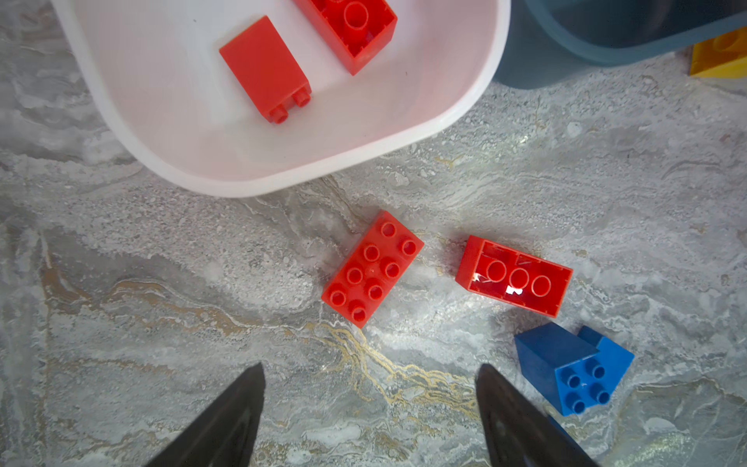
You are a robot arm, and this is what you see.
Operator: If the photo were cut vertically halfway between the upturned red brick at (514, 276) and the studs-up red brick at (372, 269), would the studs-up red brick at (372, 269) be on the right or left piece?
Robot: Left
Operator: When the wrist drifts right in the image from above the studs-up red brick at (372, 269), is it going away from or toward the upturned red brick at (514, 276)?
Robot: Toward
